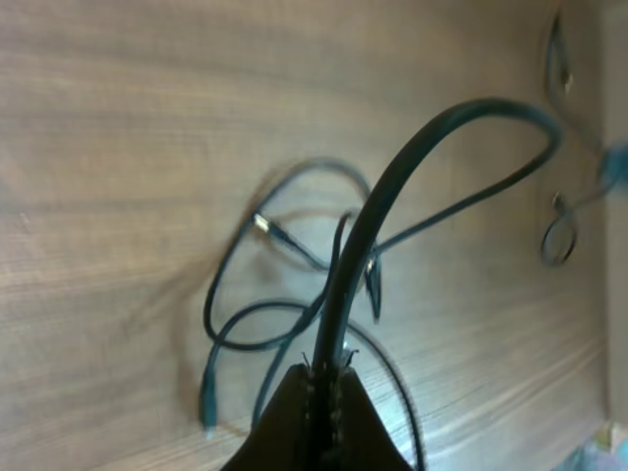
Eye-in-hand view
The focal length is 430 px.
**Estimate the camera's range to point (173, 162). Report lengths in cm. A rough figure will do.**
32 centimetres

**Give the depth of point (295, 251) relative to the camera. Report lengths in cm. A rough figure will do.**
38 centimetres

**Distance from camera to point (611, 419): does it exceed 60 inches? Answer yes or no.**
no

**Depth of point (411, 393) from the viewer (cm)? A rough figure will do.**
47 centimetres

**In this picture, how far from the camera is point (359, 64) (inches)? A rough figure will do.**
17 inches

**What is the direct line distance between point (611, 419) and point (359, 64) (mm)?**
837 millimetres

